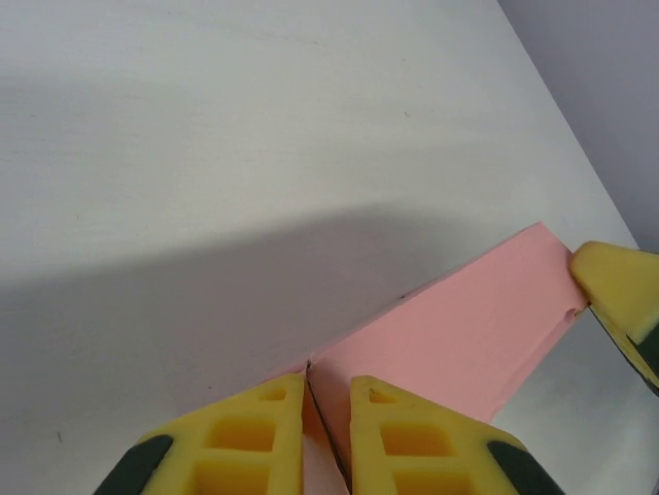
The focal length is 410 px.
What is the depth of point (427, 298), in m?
0.12
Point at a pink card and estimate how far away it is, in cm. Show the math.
Pixel: (463, 340)
Edge pixels: (420, 291), (491, 416)
Apparent size = sqrt((491 - 420)^2 + (416 - 291)^2) = 144 px
Physical size ≈ 4.3 cm
Distance from the camera = focal length * physical size / apparent size = 410 * 4.3 / 144 = 12.2 cm
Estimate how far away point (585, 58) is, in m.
0.58
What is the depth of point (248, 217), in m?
0.21
